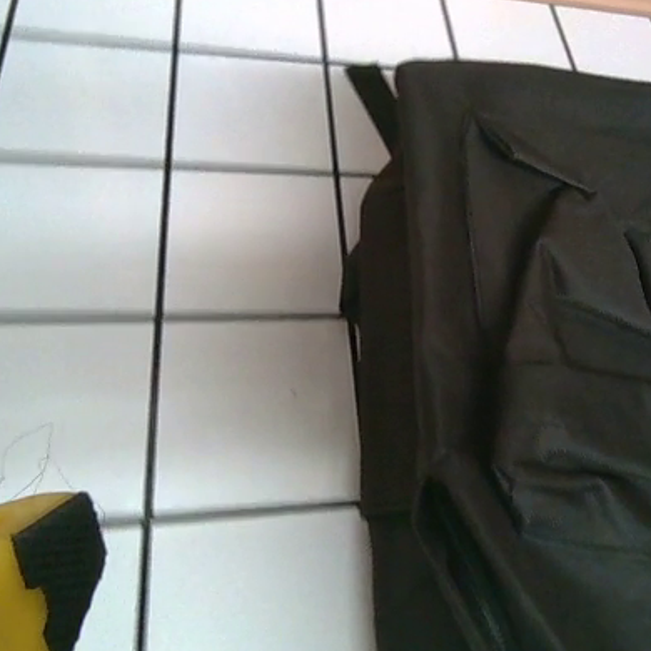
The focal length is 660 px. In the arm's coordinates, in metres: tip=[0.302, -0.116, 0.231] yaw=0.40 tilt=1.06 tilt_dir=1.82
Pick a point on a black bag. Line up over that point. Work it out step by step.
Black bag: at (643, 306)
Where the gripper would land: (274, 648)
Offset right in the picture ≈ 0.129 m
Offset up in the picture ≈ 0.123 m
Picture right, in the arm's axes = (cos(yaw), sin(yaw)) = (cos(0.40), sin(0.40)) = (0.921, 0.389)
Picture up, in the arm's axes = (-sin(yaw), cos(yaw)) = (-0.389, 0.921)
Move = offset right × picture right + offset up × picture up = 0.129 × (0.921, 0.389) + 0.123 × (-0.389, 0.921) = (0.071, 0.163) m
New position = tip + move = (0.302, -0.116) + (0.071, 0.163) = (0.373, 0.047) m
Length of the move = √(0.071² + 0.163²) = 0.178 m
Lined up before the move (within 0.02 m)? 0.178 ≥ 0.02, so no
